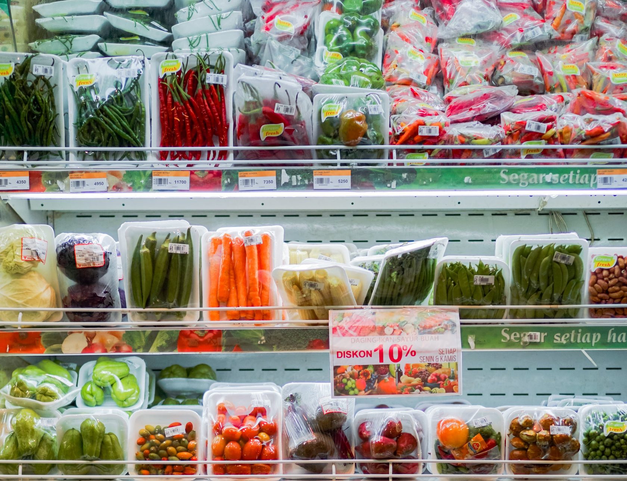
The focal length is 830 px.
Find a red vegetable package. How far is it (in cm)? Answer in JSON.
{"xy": [243, 430], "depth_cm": 180.4}
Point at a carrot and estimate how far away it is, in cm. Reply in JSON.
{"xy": [264, 273], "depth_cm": 174.3}
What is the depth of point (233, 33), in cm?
203.3
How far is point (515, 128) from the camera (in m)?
1.888
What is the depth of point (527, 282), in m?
1.728
